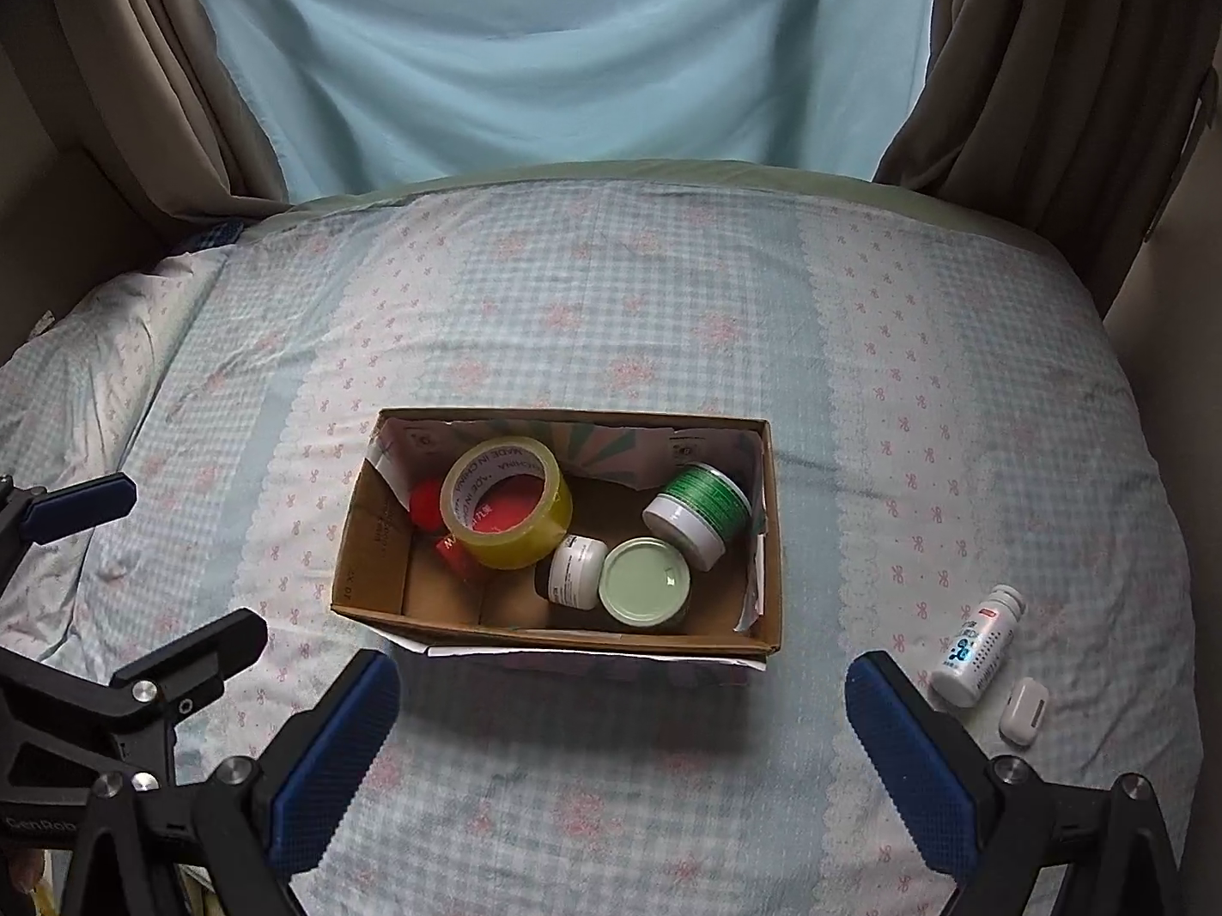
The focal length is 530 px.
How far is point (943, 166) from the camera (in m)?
0.571
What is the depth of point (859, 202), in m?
0.587
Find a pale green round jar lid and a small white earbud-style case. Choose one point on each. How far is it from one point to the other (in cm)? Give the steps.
Pale green round jar lid: pixel (645, 587), depth ≈ 38.6 cm
Small white earbud-style case: pixel (1023, 712), depth ≈ 32.9 cm
Difference in the image plane ≈ 35.0 cm
Depth difference = 38.6 - 32.9 = 5.7 cm
Straight-line distance = √(difference in the image plane² + depth difference²) = √(35.0² + 5.7²) = 35.5 cm
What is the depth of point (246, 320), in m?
0.623
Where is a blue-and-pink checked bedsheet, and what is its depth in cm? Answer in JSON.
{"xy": [619, 821], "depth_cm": 35.1}
